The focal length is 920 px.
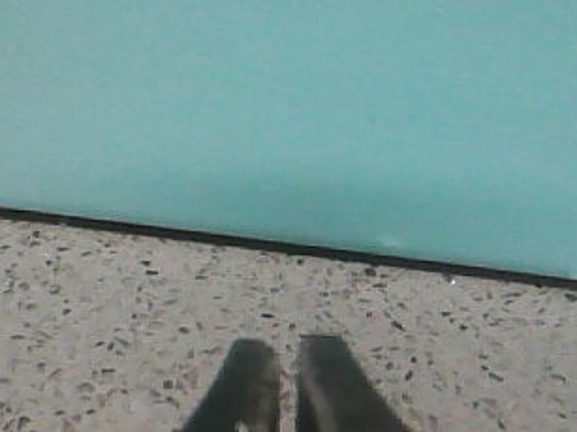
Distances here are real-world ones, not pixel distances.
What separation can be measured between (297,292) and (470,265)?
0.040 metres

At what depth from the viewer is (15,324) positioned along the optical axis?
187mm

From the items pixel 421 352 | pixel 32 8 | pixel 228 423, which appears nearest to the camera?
pixel 228 423

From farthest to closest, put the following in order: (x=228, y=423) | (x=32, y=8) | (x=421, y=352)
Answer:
1. (x=421, y=352)
2. (x=32, y=8)
3. (x=228, y=423)

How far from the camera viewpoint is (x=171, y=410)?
0.575ft

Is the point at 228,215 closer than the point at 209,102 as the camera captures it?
No

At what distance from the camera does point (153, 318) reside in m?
0.192

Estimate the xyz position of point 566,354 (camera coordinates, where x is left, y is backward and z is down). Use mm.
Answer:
(-59, -198, 29)

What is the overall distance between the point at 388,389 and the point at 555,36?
7.5 cm

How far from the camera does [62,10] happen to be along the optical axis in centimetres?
17.1

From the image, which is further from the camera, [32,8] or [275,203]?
[275,203]

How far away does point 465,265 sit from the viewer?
216 mm

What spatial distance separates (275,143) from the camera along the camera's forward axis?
188 millimetres

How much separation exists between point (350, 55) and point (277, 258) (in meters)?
0.056

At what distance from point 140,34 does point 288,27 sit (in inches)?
1.11

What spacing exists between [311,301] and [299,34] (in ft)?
0.199

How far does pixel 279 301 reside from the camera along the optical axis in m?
0.200

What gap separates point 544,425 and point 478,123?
0.198 ft

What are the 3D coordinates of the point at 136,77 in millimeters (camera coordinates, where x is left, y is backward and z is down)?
(30, -180, -27)

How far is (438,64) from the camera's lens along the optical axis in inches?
6.84

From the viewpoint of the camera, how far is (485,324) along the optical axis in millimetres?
202

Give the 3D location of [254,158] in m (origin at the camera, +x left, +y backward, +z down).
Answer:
(0.007, -0.191, -0.012)

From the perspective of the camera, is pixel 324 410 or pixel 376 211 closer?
pixel 324 410
